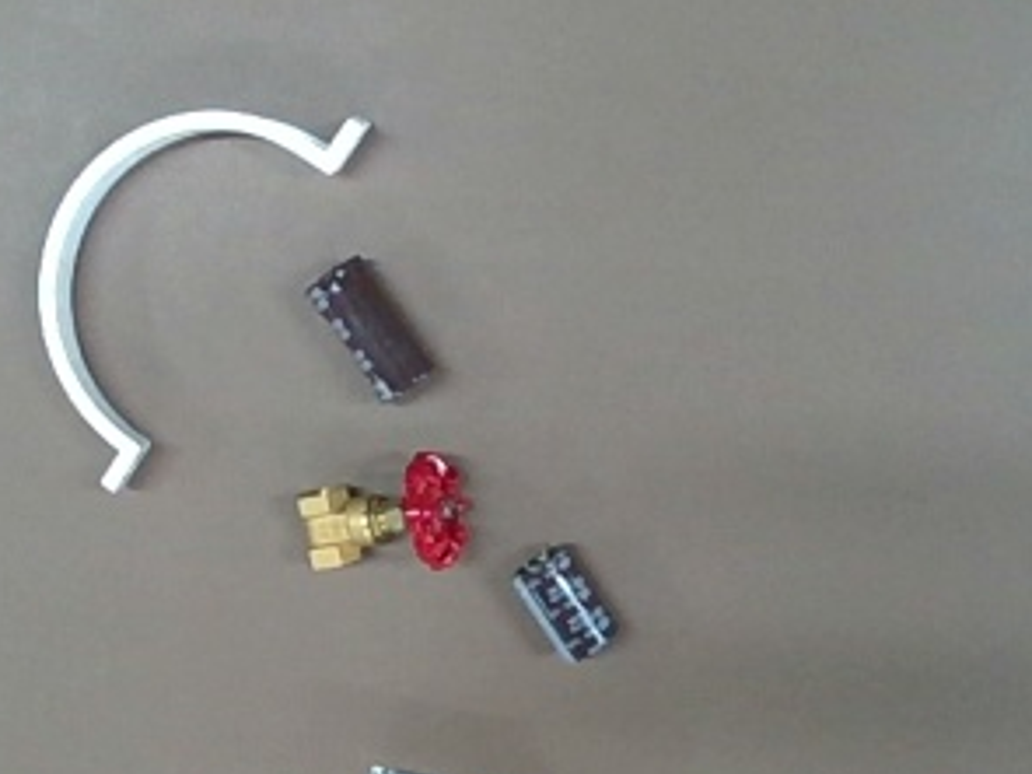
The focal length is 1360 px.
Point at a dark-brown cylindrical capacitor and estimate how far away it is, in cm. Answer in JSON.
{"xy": [348, 295], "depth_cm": 59.5}
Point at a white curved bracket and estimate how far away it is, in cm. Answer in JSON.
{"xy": [61, 260], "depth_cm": 60.6}
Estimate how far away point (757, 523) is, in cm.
61.9
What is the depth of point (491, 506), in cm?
62.8
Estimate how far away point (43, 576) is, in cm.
65.1
